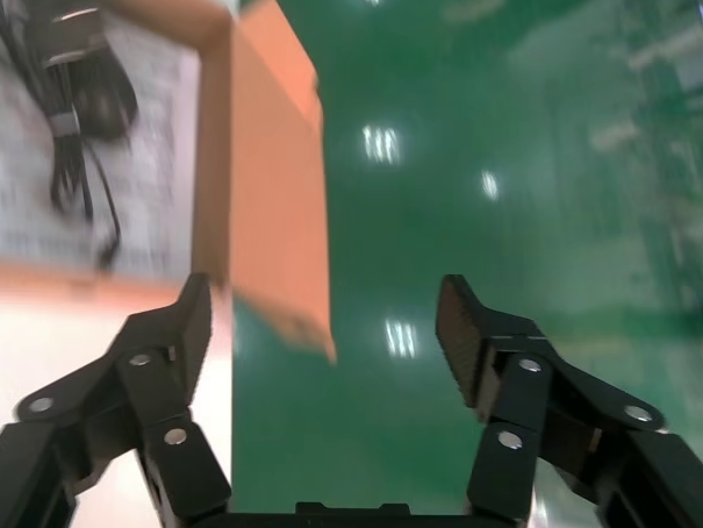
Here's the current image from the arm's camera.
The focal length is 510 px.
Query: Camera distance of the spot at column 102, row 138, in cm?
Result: 35.0 centimeters
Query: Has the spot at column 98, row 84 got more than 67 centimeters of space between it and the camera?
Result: no
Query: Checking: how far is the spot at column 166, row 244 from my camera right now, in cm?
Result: 36.2 centimeters
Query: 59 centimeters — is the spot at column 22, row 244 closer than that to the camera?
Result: yes
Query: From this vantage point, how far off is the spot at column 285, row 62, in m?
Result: 0.468 meters
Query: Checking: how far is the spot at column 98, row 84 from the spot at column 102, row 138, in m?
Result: 0.041 meters
